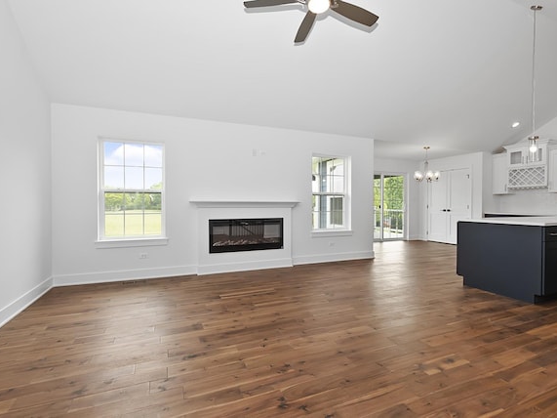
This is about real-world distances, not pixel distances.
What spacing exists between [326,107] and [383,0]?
6.01 ft

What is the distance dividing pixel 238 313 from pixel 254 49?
324 centimetres

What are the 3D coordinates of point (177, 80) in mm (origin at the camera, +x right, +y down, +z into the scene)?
(-1409, -1781, 4045)

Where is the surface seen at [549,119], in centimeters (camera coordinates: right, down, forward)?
(644, -212, 706)

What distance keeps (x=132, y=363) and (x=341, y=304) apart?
2.19 metres

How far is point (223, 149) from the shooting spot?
4.97 meters

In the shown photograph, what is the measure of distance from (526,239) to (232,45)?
4234 mm

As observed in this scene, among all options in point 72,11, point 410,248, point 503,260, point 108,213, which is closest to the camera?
point 72,11

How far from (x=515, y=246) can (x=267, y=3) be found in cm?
381

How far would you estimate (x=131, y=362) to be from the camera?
2.10 m

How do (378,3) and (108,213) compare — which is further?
(108,213)

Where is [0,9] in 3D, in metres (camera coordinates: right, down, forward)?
(-2.63, -1.88, 2.73)

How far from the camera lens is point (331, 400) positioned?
1.70 m

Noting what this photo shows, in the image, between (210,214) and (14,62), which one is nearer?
(14,62)

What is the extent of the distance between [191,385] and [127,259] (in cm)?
310

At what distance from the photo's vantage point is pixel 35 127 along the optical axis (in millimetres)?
3498

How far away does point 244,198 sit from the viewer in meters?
5.14

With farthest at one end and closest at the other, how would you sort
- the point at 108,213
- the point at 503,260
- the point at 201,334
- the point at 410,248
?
1. the point at 410,248
2. the point at 108,213
3. the point at 503,260
4. the point at 201,334

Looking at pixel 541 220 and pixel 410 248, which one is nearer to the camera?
pixel 541 220

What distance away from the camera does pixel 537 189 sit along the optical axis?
7.26 meters

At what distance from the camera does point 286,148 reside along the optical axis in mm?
5448

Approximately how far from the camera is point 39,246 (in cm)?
360

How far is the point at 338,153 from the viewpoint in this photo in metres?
5.94
